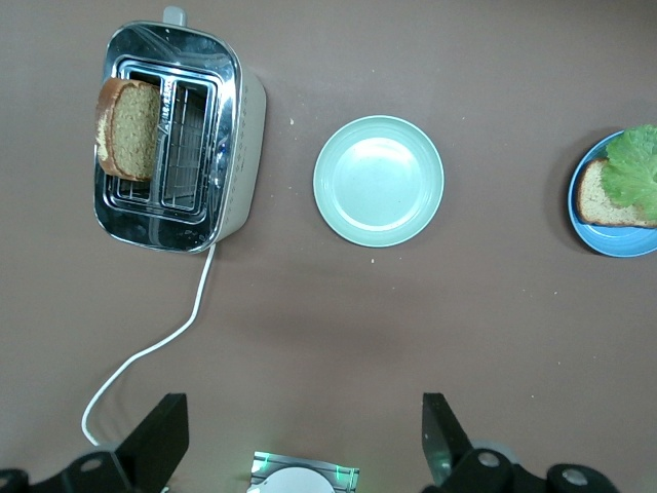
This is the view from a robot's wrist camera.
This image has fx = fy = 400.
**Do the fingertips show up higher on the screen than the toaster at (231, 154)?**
No.

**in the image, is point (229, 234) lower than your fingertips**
No.

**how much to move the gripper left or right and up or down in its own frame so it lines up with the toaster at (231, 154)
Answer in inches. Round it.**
4 inches left, 6 inches up.

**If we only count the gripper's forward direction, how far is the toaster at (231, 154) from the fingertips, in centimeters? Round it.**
30 centimeters forward.

